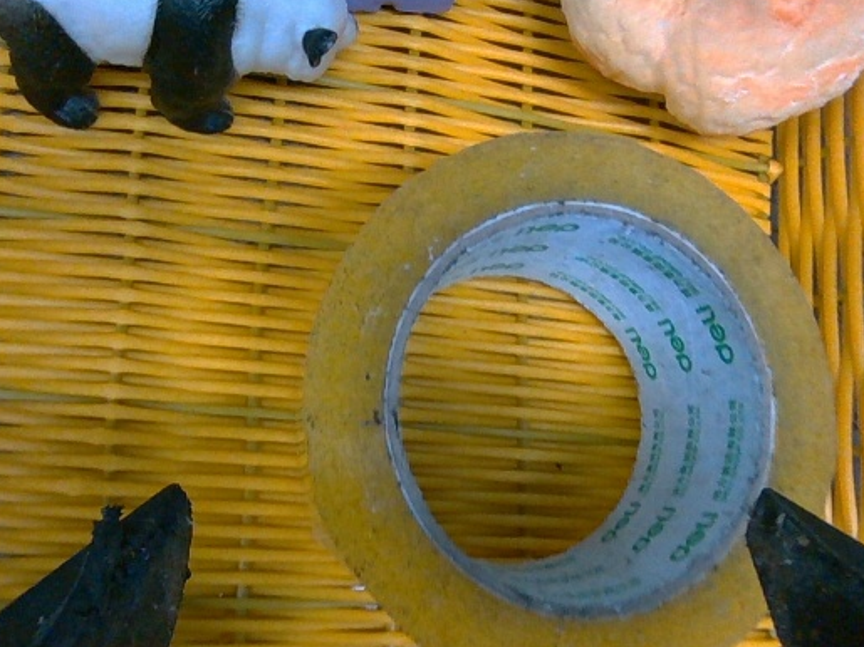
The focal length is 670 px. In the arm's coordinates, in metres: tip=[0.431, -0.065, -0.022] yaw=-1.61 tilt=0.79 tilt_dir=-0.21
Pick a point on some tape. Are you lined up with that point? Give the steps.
Tape: pixel (594, 217)
Spot straight below the gripper: (440, 519)
Gap right in the picture ≈ 0.029 m
Gap up in the picture ≈ 0.059 m
Picture right, in the arm's axes = (cos(yaw), sin(yaw)) = (cos(-1.61), sin(-1.61)) = (-0.039, -0.999)
Picture up, in the arm's axes = (-sin(yaw), cos(yaw)) = (0.999, -0.039)
Move = gap right × picture right + gap up × picture up = 0.029 × (-0.039, -0.999) + 0.059 × (0.999, -0.039) = (0.058, -0.031) m
Target = tip + move = (0.431, -0.065) + (0.058, -0.031) = (0.489, -0.096) m
Distance to move = √(0.058² + (-0.031)²) = 0.066 m
Lined up (within 0.02 m)? 0.066 ≥ 0.02, so no
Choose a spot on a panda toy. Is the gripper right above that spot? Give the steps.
Panda toy: pixel (198, 32)
Spot straight below the gripper: (440, 519)
Gap right in the picture ≈ -0.051 m
Gap up in the picture ≈ 0.093 m
Picture right, in the arm's axes = (cos(yaw), sin(yaw)) = (cos(-1.61), sin(-1.61)) = (-0.039, -0.999)
Picture up, in the arm's axes = (-sin(yaw), cos(yaw)) = (0.999, -0.039)
Move = gap right × picture right + gap up × picture up = -0.051 × (-0.039, -0.999) + 0.093 × (0.999, -0.039) = (0.095, 0.047) m
Target = tip + move = (0.431, -0.065) + (0.095, 0.047) = (0.526, -0.018) m
Distance to move = √(0.095² + 0.047²) = 0.106 m
Lined up (within 0.02 m)? 0.106 ≥ 0.02, so no
